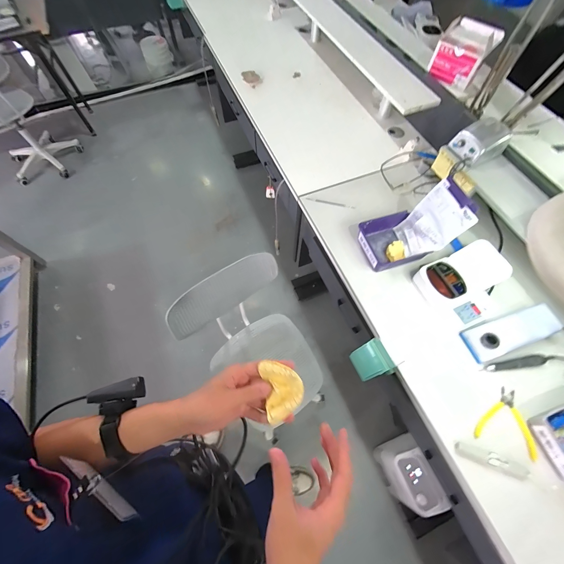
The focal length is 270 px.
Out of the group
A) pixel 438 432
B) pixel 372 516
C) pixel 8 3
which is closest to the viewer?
pixel 438 432

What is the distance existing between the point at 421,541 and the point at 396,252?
1349mm

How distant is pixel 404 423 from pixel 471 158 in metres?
1.202

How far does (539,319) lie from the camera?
2.243 feet

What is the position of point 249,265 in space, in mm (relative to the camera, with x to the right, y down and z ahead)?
(-103, -54, 884)

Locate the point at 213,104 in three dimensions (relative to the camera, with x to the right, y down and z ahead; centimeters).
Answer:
(-50.5, -131.0, 202.5)

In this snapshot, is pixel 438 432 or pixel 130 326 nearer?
pixel 438 432

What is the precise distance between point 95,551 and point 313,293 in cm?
148.4

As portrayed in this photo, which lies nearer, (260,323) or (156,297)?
(260,323)

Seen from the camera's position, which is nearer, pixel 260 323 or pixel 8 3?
pixel 260 323

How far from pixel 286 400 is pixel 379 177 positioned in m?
0.856

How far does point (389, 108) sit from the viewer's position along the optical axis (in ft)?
3.575

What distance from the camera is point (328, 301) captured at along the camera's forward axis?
5.363ft

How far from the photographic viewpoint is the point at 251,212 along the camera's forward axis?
1861 millimetres

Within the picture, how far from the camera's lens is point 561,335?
0.740 meters

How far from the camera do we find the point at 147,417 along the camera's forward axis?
14.81 inches

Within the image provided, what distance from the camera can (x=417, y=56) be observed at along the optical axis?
124.5 centimetres

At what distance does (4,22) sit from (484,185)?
98.32 inches

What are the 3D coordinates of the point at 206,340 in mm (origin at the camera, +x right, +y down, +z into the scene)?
(-464, 361, 1690)

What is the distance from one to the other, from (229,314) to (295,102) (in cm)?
119.7

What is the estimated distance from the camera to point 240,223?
186.9 cm

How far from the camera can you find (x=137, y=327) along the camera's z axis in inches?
66.13

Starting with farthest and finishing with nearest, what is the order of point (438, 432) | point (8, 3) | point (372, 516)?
1. point (8, 3)
2. point (372, 516)
3. point (438, 432)
